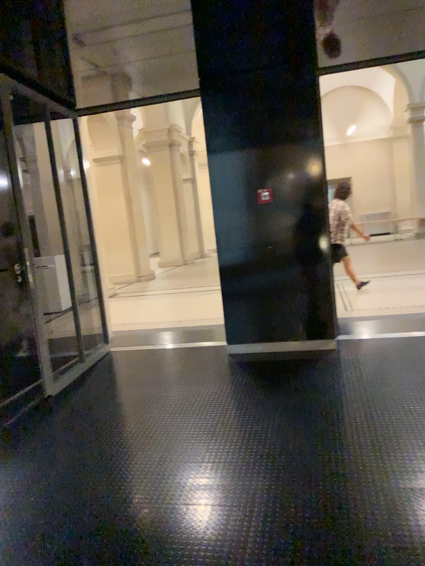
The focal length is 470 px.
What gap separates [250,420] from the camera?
124 inches

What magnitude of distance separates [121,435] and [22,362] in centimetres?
128

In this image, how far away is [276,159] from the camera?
13.8 feet

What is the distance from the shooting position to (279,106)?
4.14m

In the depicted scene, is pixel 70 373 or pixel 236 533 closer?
pixel 236 533

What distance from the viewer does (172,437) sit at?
3037mm

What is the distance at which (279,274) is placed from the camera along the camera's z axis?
14.3ft

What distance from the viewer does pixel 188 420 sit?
3254mm

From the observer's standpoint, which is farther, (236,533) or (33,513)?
(33,513)

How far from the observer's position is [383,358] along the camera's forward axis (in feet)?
12.9

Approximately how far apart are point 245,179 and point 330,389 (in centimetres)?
198

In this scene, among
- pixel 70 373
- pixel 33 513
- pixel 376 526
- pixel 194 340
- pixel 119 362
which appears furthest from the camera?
pixel 194 340

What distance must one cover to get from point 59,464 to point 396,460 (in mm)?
1974

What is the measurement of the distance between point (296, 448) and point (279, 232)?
2.12 m

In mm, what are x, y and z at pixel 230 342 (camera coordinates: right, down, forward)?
(163, 595, 4559)

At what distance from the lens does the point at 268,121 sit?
13.7 ft

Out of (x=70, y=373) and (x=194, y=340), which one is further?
(x=194, y=340)

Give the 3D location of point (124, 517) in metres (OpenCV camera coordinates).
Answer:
(-0.44, 1.17, 2.32)

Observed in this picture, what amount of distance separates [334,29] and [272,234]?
1712 millimetres

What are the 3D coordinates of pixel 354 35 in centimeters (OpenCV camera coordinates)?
(101, -176, 336)

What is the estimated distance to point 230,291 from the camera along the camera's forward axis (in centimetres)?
443

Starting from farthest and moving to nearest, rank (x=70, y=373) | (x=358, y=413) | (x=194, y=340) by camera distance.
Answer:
(x=194, y=340) > (x=70, y=373) > (x=358, y=413)

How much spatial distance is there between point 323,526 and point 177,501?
73 cm
